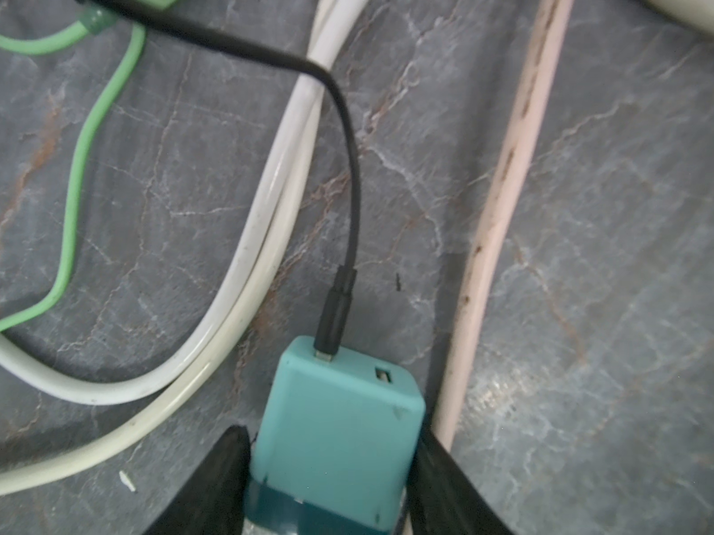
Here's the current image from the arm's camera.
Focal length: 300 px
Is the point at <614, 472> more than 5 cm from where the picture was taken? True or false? true
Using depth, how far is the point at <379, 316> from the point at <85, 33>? Close to 13.5 cm.
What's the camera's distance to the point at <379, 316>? 10.0 cm, roughly.
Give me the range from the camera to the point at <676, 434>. Close to 10.1 cm.
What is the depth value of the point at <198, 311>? The point at <198, 311> sits about 10.1 cm away.
